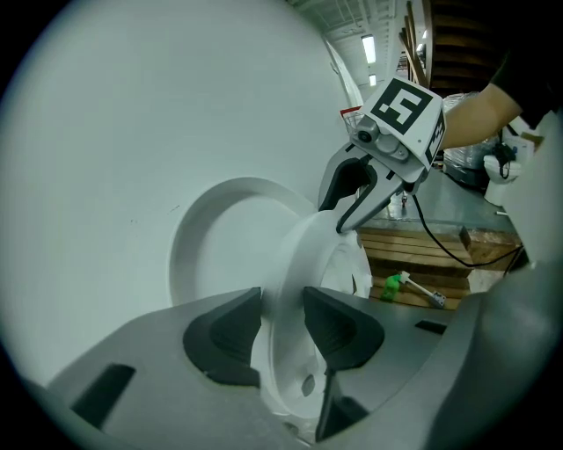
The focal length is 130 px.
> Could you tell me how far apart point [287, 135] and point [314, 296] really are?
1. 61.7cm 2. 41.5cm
2
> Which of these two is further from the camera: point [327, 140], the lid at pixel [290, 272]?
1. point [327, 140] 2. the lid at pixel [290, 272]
1
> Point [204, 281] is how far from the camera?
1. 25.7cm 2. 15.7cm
2
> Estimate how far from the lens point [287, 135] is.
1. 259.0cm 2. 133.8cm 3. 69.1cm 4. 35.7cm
4
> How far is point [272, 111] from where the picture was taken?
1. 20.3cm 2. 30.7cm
2
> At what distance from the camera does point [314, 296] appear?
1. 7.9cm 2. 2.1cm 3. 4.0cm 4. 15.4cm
1
